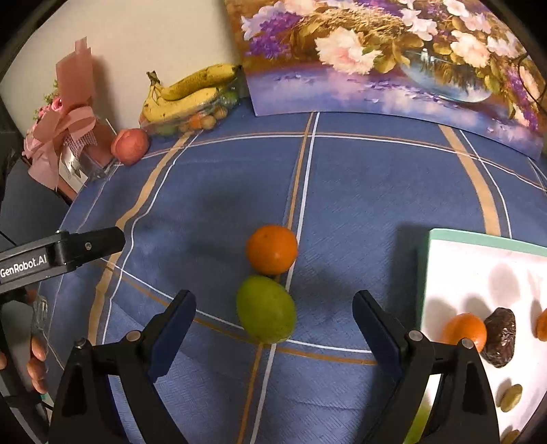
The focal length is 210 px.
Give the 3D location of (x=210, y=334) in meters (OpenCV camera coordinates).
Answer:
(-0.050, 0.081, 0.150)

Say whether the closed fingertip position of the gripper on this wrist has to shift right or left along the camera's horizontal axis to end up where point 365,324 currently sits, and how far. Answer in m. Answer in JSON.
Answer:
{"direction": "right", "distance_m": 0.044}

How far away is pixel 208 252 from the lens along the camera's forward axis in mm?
189

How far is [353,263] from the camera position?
0.152 metres

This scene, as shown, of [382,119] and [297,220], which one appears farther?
[382,119]

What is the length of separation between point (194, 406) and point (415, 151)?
0.338 meters

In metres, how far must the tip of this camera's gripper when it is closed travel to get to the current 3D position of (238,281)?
0.049

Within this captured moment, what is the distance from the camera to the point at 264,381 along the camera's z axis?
0.125 meters

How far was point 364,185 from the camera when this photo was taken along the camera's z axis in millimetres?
182

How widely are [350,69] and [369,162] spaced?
0.477ft

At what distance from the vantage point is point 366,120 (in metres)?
0.235

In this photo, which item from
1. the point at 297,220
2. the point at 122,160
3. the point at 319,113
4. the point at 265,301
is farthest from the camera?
the point at 122,160

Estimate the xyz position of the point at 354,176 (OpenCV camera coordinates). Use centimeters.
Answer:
(8.1, -5.7, 19.0)

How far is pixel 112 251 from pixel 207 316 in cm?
9.2

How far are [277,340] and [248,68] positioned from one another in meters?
0.335

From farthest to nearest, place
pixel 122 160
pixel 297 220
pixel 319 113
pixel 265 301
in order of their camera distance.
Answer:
pixel 122 160, pixel 319 113, pixel 297 220, pixel 265 301

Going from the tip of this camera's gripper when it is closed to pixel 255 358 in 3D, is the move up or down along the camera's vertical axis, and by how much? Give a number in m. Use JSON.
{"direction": "down", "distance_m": 0.055}

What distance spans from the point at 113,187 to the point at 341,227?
1.364 feet

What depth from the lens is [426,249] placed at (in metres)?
0.117

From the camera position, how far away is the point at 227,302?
0.530 feet

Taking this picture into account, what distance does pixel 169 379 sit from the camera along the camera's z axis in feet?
0.442

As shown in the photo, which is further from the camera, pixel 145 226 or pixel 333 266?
pixel 145 226

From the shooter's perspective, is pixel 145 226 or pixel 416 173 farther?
pixel 145 226

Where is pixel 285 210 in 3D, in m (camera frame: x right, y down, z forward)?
(0.012, -0.021, 0.190)

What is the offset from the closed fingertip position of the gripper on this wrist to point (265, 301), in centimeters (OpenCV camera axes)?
(-0.5, 0.5, -0.4)

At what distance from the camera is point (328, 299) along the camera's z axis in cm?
14.4

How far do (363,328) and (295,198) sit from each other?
13.4cm
